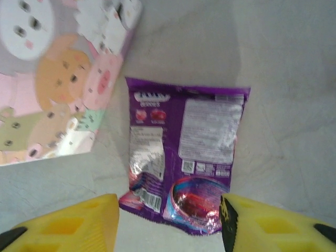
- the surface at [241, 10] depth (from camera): 22.4 centimeters
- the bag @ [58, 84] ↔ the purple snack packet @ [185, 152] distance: 13.3 centimeters
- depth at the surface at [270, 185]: 21.1 centimeters
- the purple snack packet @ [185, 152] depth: 20.7 centimeters
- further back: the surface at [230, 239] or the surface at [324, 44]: the surface at [324, 44]
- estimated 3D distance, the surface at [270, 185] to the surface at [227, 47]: 15.5 centimeters
